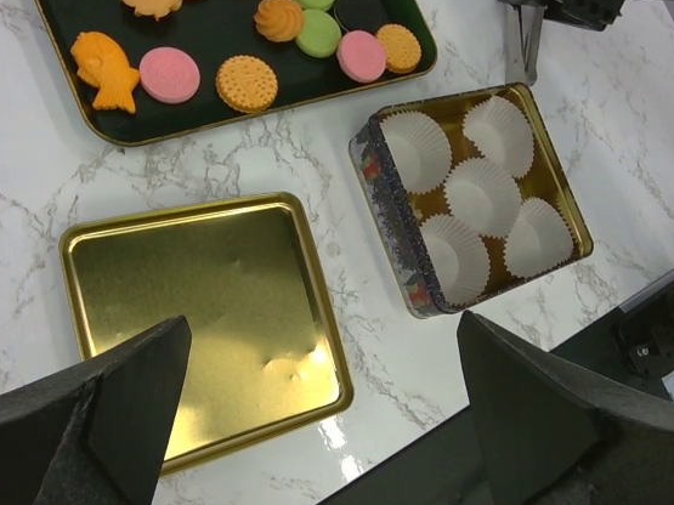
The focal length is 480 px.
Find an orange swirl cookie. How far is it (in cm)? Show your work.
Pixel: (279, 16)
Opposite edges: (255, 24), (302, 14)
Apparent size = sqrt((302 - 255)^2 + (24 - 14)^2) = 48 px
Physical size: about 4.2 cm
Distance from the camera = focal length * physical size / apparent size = 480 * 4.2 / 48 = 42.0 cm
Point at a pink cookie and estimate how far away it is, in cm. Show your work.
Pixel: (169, 72)
Opposite edges: (141, 75), (199, 75)
Apparent size = 199 - 141 = 58 px
Physical size: about 4.3 cm
Distance from the camera = focal length * physical size / apparent size = 480 * 4.3 / 58 = 35.6 cm
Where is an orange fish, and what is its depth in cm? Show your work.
Pixel: (102, 60)
Opposite edges: (88, 32), (124, 110)
Apparent size = sqrt((124 - 88)^2 + (110 - 32)^2) = 86 px
Physical size: about 6.0 cm
Distance from the camera = focal length * physical size / apparent size = 480 * 6.0 / 86 = 33.5 cm
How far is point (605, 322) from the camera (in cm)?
48.0
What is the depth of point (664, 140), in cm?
57.1
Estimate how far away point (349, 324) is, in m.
0.384
